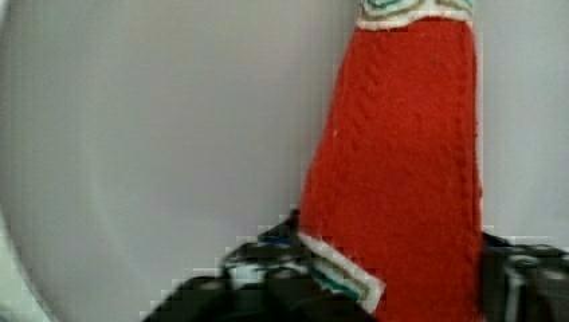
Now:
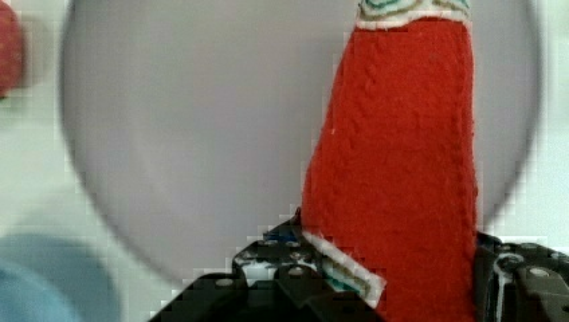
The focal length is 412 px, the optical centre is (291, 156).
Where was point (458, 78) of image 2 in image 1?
moved
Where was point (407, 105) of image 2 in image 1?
moved
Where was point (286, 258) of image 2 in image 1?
on the gripper
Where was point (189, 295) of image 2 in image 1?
on the gripper
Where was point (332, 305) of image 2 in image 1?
on the gripper
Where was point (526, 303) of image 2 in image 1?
on the gripper
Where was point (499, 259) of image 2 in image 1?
on the gripper
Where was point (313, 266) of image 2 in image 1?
on the gripper
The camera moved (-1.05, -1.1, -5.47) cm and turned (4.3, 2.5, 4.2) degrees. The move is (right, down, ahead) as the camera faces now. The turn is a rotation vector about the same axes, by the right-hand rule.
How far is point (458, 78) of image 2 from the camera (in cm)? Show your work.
Same point in image 1: it moved, so can't triangulate
Estimated depth ≈ 14.2 cm
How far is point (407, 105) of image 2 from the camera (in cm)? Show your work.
Same point in image 1: it moved, so can't triangulate
Estimated depth ≈ 13.9 cm
